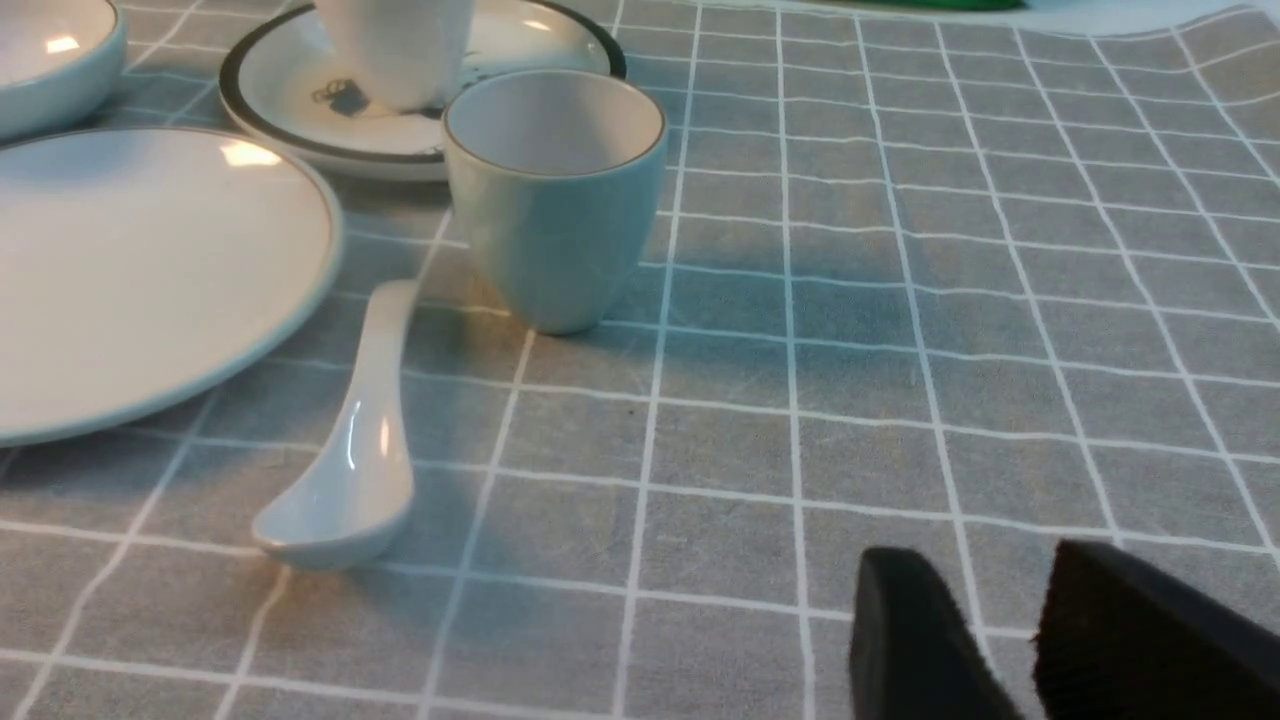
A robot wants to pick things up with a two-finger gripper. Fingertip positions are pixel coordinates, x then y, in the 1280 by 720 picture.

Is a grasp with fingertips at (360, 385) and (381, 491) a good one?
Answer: No

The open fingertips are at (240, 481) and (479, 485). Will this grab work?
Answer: Yes

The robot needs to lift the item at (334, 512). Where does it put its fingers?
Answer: [[315, 410], [450, 420]]

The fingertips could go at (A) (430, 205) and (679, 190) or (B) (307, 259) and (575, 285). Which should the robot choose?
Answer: A

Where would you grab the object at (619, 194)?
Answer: [[426, 194], [684, 195]]

